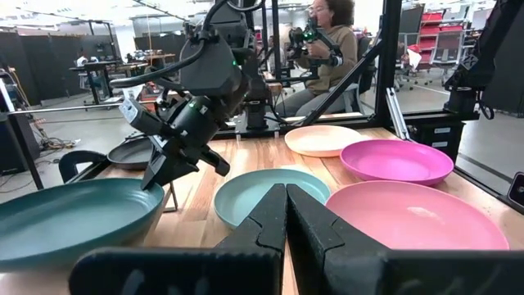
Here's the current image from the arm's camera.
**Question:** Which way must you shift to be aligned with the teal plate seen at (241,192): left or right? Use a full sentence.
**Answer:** The lateral correction needed for the teal plate seen at (241,192) is to the left.

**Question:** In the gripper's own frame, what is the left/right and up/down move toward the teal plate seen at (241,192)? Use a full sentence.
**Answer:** The gripper should go 5 cm to the left and 18 cm down.

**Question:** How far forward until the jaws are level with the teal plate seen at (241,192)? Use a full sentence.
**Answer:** The along-axis distance from the fingertips to the teal plate seen at (241,192) works out to 33 cm.

